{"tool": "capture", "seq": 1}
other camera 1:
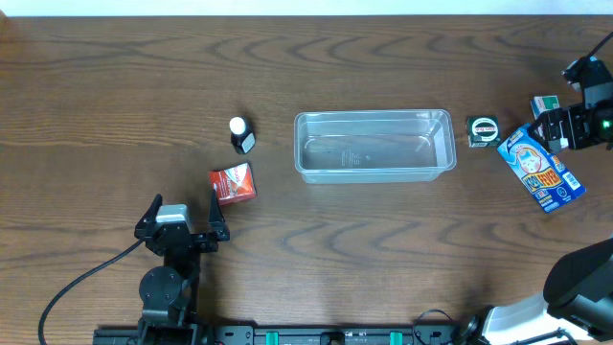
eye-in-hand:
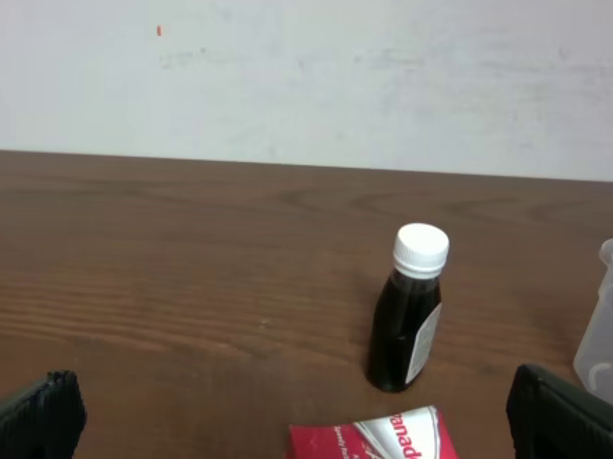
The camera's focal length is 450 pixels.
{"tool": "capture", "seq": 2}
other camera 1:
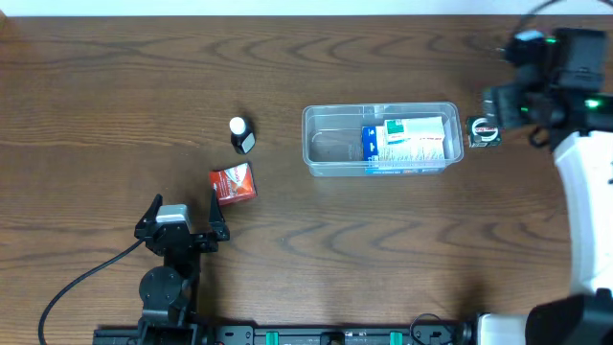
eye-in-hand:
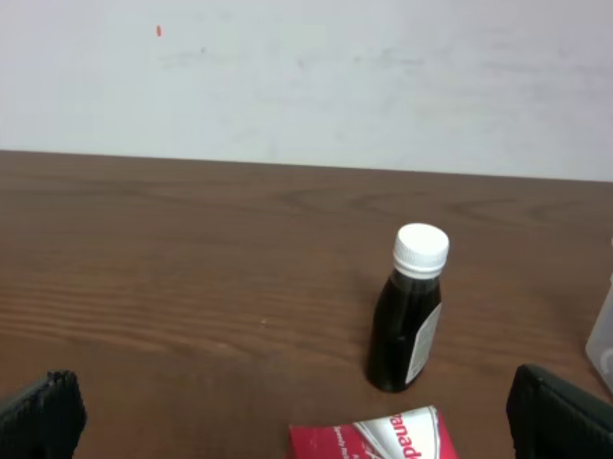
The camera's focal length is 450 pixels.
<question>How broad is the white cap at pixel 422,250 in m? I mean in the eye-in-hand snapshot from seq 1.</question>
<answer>0.029</answer>
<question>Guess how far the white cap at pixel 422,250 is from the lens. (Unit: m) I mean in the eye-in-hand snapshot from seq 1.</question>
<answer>0.253</answer>
